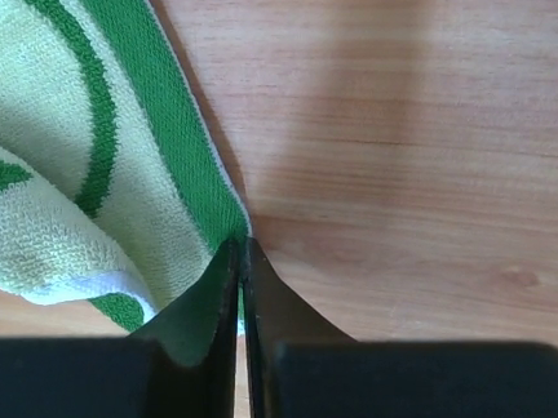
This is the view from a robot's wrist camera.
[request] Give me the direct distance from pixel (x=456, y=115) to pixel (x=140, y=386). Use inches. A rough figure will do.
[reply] 4 inches
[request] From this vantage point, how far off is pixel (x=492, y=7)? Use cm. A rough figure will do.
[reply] 11 centimeters
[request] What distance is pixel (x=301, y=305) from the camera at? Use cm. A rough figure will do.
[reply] 10 centimeters
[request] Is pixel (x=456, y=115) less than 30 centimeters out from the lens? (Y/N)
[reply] Y
